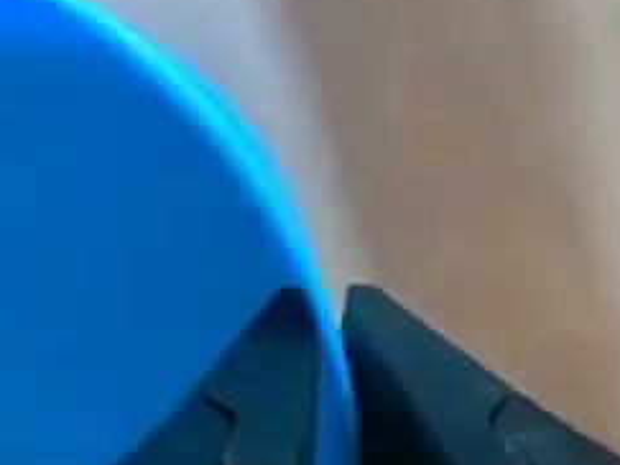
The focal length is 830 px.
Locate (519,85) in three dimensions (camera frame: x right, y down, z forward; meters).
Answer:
(0.034, -0.024, 0.136)

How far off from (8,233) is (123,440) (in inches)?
1.50

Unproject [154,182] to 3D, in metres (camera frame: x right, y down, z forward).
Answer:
(-0.024, -0.008, 0.123)

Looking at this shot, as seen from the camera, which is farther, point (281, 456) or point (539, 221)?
point (539, 221)

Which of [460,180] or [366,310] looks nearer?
[366,310]

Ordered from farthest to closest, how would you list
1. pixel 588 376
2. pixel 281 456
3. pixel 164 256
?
pixel 588 376, pixel 164 256, pixel 281 456

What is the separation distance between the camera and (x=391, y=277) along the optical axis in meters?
0.146

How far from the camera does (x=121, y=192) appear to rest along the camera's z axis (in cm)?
12.5

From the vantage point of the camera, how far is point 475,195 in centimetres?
14.2

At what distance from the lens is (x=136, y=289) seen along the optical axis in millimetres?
129

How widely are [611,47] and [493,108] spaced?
21 mm

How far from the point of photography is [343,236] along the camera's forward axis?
14.4 centimetres

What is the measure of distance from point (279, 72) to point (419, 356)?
0.066 metres

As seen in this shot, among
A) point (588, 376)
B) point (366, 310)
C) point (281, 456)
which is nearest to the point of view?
point (281, 456)

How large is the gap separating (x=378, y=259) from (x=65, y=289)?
53mm

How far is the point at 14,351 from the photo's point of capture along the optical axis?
0.443ft

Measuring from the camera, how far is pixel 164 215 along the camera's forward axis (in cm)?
12.4

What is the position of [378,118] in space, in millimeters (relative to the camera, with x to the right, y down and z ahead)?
(11, -19, 138)

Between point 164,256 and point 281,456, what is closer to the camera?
point 281,456

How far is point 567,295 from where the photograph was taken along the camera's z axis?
14.7cm

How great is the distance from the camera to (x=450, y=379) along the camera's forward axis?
0.261 ft

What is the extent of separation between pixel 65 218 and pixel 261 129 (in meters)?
0.035
